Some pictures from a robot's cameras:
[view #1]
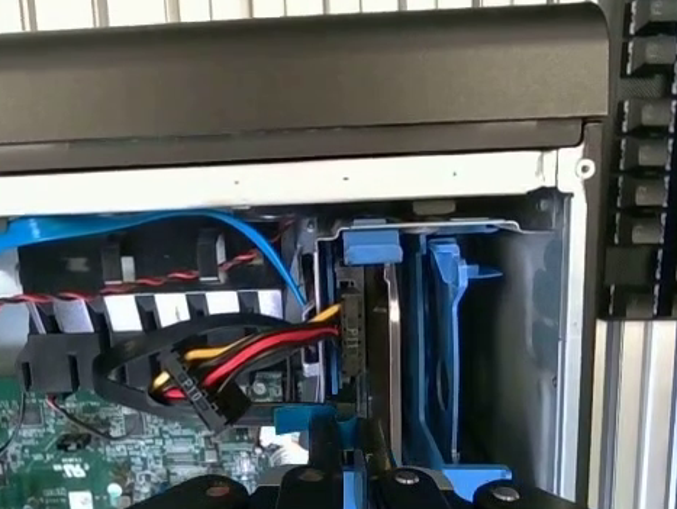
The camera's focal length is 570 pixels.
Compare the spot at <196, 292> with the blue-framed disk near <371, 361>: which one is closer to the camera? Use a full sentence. When the spot at <196, 292> and the blue-framed disk near <371, 361> are compared by distance to the camera, the closer is the blue-framed disk near <371, 361>.
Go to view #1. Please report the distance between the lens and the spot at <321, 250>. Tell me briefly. The spot at <321, 250> sits 18.0 cm from the camera.
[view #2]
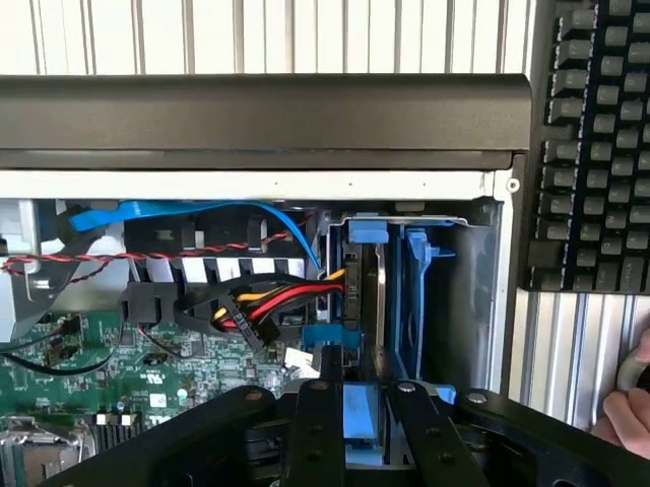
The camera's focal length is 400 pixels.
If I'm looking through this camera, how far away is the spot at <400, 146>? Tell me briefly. The spot at <400, 146> is at a depth of 14.9 cm.
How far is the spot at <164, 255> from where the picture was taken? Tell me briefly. The spot at <164, 255> sits 22.5 cm from the camera.
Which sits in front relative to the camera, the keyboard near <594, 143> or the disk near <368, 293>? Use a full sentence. Between the keyboard near <594, 143> and the disk near <368, 293>, the one more in the foreground is the disk.
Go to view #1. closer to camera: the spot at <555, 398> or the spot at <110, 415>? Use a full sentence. Weighing the spot at <555, 398> against the spot at <110, 415> for camera distance, the nearer is the spot at <555, 398>.
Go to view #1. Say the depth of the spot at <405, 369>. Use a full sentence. The camera sees the spot at <405, 369> at a depth of 21.6 cm.
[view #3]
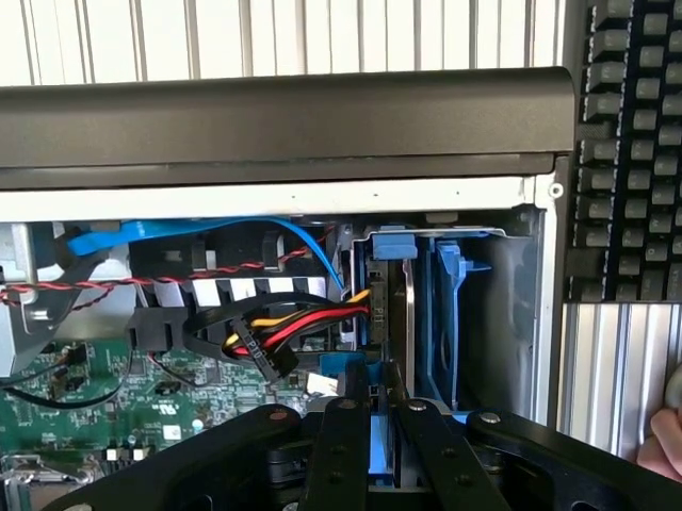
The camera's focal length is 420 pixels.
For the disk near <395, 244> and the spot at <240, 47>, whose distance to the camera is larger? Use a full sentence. Of the disk near <395, 244> and the spot at <240, 47>, the more remote from the camera is the spot at <240, 47>.
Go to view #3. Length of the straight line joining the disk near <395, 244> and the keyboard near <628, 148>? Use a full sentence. Going straight from the disk near <395, 244> to the keyboard near <628, 148> covers 21.5 cm.
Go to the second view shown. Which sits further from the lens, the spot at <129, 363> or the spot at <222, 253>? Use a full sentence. Out of the spot at <222, 253> and the spot at <129, 363>, the one further from the camera is the spot at <129, 363>.
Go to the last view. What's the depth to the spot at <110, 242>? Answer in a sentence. The distance from the camera to the spot at <110, 242> comes out to 16.2 cm.
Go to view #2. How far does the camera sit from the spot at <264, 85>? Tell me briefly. The spot at <264, 85> is at a depth of 15.0 cm.
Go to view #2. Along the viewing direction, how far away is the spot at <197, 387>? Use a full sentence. Relative to the camera, the spot at <197, 387> sits at a depth of 33.2 cm.
